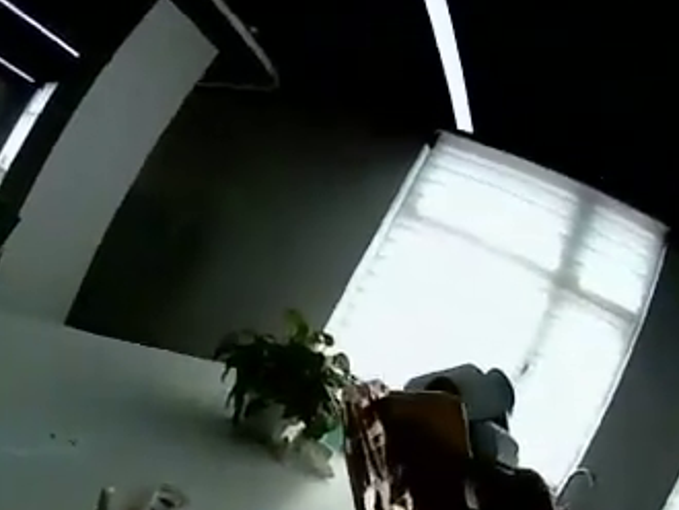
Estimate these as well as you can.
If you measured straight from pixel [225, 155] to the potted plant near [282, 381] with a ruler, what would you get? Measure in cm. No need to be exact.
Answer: About 285 cm, straight-line.
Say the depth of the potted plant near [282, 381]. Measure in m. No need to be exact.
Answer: Maybe 1.08 m.
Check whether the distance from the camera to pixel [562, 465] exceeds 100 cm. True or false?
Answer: true
